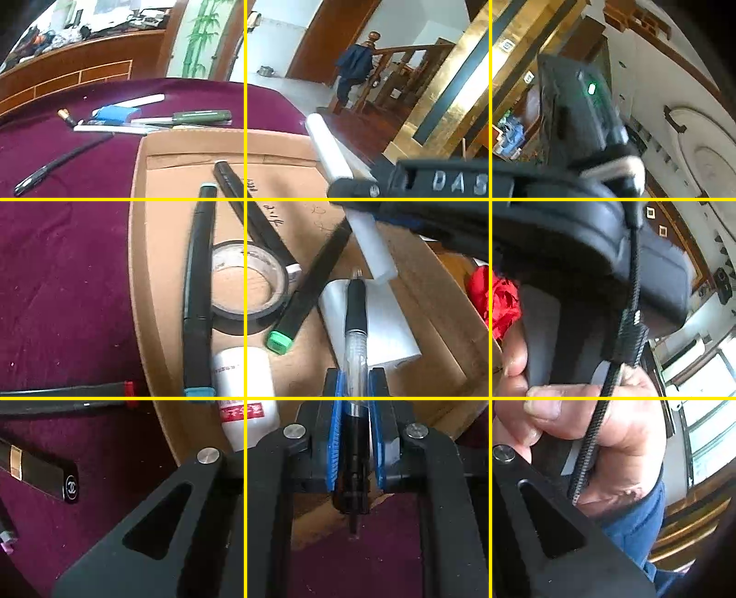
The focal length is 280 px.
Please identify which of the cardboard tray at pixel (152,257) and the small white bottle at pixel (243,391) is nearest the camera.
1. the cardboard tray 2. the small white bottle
2. the small white bottle
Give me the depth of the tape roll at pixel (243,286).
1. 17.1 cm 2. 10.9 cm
1. 17.1 cm
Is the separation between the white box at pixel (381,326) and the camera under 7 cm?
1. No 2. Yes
1. No
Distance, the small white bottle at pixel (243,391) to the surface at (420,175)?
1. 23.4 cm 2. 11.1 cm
2. 11.1 cm
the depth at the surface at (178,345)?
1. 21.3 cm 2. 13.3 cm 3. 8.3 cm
2. 13.3 cm
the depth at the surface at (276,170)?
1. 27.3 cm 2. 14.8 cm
1. 27.3 cm
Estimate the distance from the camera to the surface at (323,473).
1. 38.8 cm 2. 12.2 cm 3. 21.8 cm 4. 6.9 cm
4. 6.9 cm
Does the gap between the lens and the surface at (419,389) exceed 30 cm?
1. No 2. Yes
1. No
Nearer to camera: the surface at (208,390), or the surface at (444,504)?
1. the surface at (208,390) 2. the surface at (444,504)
2. the surface at (444,504)
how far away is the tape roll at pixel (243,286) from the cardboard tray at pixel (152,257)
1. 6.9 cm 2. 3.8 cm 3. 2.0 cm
1. 6.9 cm
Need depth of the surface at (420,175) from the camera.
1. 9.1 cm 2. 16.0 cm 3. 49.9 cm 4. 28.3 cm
1. 9.1 cm
